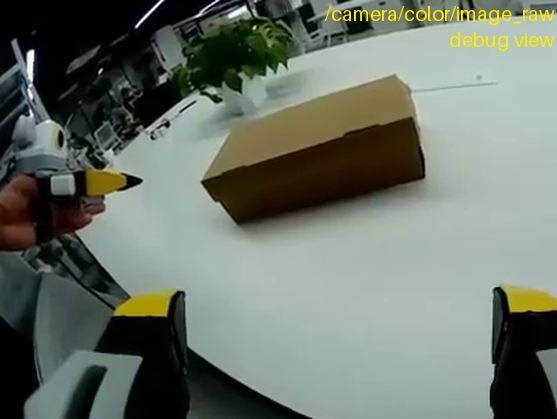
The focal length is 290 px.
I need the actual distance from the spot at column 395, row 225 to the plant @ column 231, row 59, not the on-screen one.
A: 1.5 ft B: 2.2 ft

B

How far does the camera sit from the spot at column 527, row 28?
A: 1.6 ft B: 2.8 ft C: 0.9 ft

A

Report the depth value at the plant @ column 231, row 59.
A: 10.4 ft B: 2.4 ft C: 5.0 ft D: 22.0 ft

B

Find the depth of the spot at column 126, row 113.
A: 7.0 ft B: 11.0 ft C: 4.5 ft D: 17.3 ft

D

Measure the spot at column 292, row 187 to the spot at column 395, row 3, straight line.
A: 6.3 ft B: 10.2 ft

B

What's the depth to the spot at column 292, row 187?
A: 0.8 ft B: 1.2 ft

B

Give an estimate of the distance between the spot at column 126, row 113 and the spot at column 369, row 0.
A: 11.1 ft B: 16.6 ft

B

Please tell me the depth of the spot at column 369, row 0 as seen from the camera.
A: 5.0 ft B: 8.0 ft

B

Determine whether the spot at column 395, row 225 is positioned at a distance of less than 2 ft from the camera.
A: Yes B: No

A

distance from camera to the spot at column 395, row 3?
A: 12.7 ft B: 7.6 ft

B

